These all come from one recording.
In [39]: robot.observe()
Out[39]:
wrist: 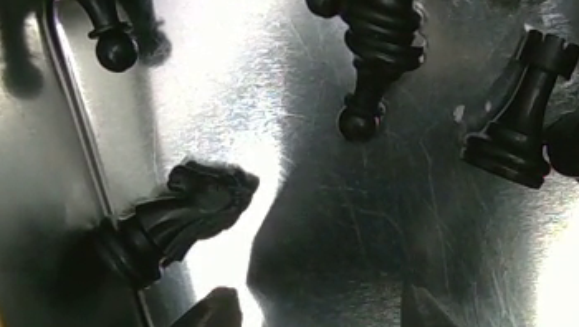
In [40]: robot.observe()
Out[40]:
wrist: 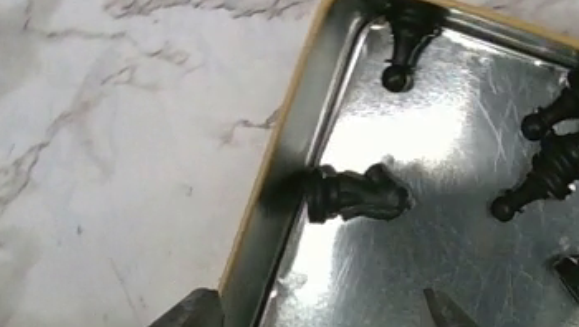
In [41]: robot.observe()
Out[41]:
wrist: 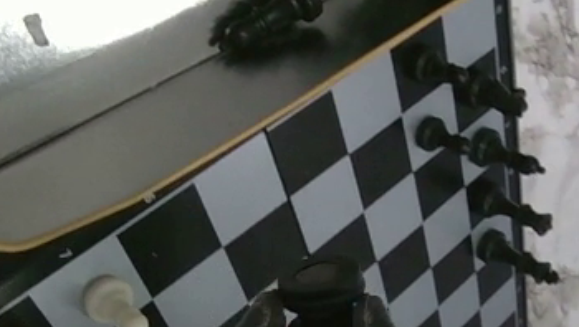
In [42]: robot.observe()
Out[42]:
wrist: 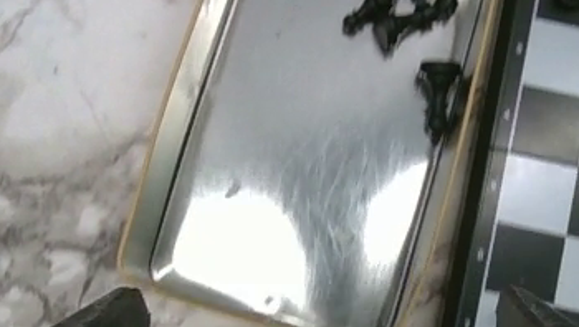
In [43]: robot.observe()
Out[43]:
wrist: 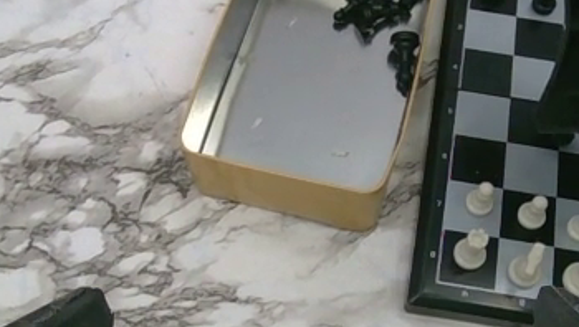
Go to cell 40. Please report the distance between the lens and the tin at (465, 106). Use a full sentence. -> The distance between the lens and the tin at (465, 106) is 0.215m.
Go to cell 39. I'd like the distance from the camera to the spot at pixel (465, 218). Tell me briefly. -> The spot at pixel (465, 218) is at a depth of 0.150m.
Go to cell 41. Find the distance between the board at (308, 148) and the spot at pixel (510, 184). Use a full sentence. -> The vector from the board at (308, 148) to the spot at pixel (510, 184) has a length of 0.154m.
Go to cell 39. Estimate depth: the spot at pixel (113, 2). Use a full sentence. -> The spot at pixel (113, 2) appears at a camera distance of 0.146m.
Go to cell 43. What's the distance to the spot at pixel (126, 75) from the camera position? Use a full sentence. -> The camera sees the spot at pixel (126, 75) at a depth of 0.475m.
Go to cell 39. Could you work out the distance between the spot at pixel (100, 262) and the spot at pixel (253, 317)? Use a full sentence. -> The vector from the spot at pixel (100, 262) to the spot at pixel (253, 317) has a length of 0.036m.
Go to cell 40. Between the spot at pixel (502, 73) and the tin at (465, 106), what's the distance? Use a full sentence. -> The vector from the spot at pixel (502, 73) to the tin at (465, 106) has a length of 0.014m.
